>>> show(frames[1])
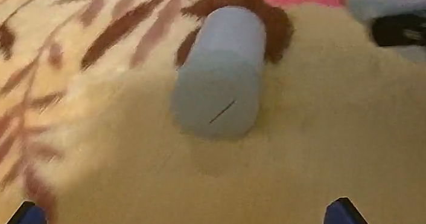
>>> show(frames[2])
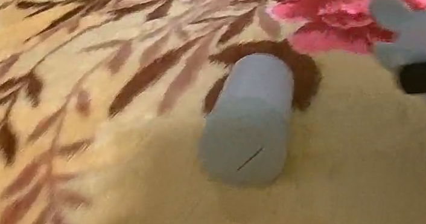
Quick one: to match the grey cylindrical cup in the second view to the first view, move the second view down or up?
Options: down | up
up
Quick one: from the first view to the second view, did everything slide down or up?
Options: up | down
down
